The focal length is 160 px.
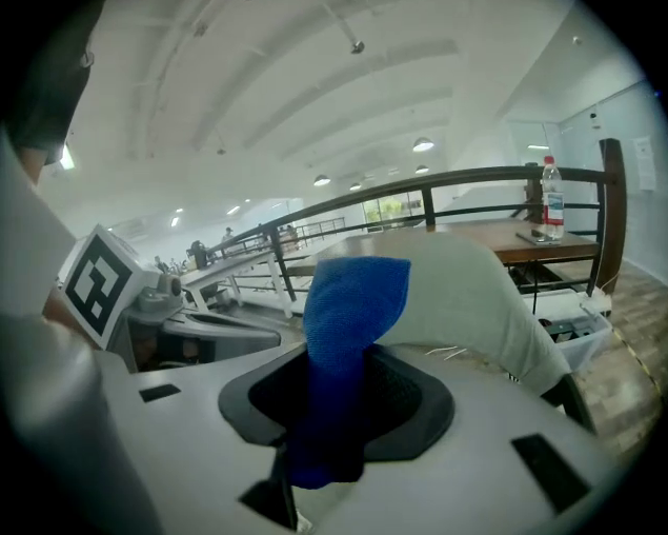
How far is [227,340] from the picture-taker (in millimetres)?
108

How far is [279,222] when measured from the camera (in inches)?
55.17

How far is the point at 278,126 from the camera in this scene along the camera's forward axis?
295.5 cm

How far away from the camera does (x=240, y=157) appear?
3561mm

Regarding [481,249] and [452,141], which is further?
[452,141]

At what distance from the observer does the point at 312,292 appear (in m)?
0.106

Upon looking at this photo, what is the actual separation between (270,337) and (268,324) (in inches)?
68.51

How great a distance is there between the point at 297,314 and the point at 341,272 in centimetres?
167.7

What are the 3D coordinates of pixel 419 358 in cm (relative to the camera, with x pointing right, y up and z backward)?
(4.2, -4.5, -6.7)

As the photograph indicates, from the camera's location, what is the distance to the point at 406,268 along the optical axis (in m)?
0.100

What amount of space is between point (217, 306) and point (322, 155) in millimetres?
5141

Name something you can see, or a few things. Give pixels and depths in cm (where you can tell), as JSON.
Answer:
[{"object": "bottle", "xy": [547, 213]}, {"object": "blue cloth", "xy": [350, 303], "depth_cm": 9.5}]

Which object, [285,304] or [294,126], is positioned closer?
[285,304]

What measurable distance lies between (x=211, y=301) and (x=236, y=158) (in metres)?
3.865

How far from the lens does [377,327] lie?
90mm

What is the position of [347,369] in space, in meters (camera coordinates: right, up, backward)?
(0.008, -0.057, -0.080)

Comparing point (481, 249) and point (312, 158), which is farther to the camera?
point (312, 158)

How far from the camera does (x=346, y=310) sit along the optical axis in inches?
3.69
